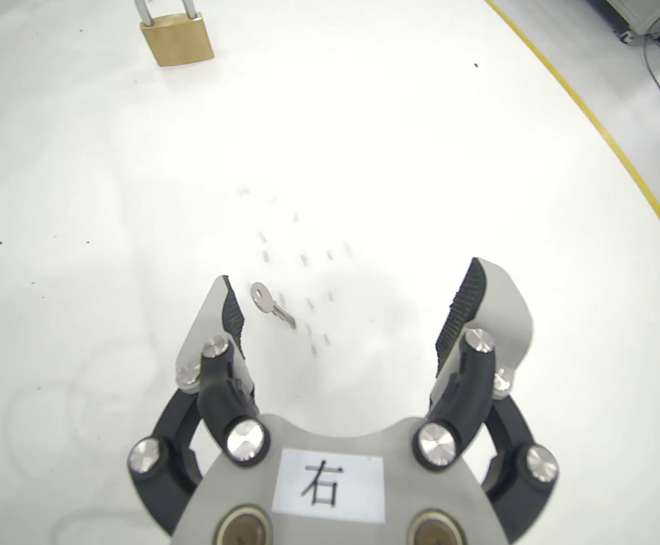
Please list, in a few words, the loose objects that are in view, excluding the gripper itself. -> A key and a padlock
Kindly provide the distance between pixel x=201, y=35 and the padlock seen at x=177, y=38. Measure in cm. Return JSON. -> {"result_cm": 1.8}
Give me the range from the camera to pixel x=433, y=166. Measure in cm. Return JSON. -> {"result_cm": 19.4}
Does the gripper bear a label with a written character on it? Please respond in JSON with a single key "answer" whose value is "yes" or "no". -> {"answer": "yes"}
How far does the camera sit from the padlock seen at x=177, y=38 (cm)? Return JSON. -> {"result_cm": 17.9}
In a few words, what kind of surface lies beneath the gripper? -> A white surface with small dark marks
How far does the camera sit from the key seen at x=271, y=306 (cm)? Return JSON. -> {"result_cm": 16.5}
